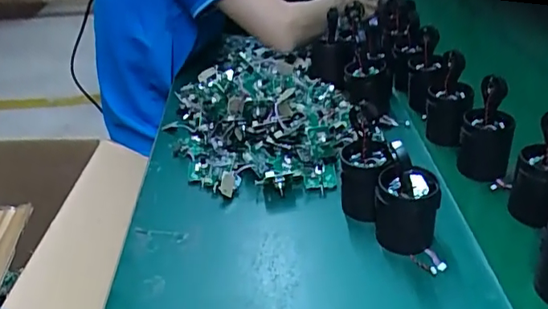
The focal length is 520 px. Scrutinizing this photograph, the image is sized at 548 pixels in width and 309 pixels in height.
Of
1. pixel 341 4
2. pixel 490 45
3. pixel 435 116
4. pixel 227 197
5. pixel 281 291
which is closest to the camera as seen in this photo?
pixel 281 291

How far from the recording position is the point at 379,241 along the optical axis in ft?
1.655

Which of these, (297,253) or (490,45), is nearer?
(297,253)

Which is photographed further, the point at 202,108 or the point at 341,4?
the point at 341,4

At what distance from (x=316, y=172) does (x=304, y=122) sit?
0.064m

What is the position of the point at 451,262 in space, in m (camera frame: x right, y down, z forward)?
(0.162, 0.099, 0.474)

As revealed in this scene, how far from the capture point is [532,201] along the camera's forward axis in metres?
0.503

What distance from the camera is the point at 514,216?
532 millimetres

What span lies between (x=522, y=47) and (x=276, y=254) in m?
0.532

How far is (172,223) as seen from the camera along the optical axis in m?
0.554

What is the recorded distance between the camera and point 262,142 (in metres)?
0.638

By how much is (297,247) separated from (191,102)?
294 mm

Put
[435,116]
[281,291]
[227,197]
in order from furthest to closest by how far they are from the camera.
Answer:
[435,116] → [227,197] → [281,291]

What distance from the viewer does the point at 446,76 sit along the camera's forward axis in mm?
655

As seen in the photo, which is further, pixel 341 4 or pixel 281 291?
pixel 341 4

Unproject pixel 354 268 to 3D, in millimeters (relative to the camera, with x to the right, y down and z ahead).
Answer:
(76, 107, 489)

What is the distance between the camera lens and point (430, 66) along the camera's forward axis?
0.742 metres

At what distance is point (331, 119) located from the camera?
0.640m

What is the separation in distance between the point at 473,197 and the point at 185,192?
0.338 m

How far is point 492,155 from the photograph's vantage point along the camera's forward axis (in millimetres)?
583

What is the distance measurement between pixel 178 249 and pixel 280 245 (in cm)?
10.2

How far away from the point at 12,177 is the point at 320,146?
422mm

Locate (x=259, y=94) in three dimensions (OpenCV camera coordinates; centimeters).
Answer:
(-1.8, -7.8, 67.6)
